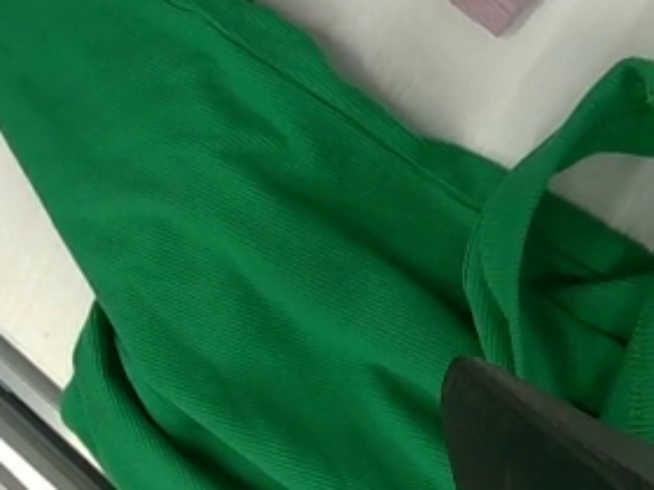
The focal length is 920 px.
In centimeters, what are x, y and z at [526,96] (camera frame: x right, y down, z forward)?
(6.2, -4.7, 30.4)

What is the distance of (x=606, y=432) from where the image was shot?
0.12m

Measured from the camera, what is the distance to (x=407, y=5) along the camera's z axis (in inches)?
12.38

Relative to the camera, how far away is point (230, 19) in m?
0.30

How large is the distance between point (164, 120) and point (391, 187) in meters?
0.08

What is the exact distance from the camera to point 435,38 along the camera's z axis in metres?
0.31

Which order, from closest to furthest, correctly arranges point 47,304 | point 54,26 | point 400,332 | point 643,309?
point 643,309, point 400,332, point 54,26, point 47,304

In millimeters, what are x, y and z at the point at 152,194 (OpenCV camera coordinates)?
(-59, -17, 303)

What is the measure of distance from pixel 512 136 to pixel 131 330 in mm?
140

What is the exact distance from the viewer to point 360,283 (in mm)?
292

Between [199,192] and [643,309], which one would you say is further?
[199,192]

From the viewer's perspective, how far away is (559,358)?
0.932 ft

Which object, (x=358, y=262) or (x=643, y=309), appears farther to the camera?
(x=358, y=262)

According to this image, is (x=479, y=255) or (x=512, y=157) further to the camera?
(x=512, y=157)

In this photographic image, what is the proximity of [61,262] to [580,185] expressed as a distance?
197 millimetres

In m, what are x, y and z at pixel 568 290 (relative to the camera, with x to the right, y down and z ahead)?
(0.072, 0.014, 0.288)

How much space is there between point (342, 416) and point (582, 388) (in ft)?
0.24

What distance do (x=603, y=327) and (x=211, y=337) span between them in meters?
0.12

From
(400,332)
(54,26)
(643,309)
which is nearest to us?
(643,309)

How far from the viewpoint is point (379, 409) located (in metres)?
0.29

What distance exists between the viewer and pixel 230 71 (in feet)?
0.98

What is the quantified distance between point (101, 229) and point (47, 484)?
4.98 inches

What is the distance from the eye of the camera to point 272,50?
0.30m
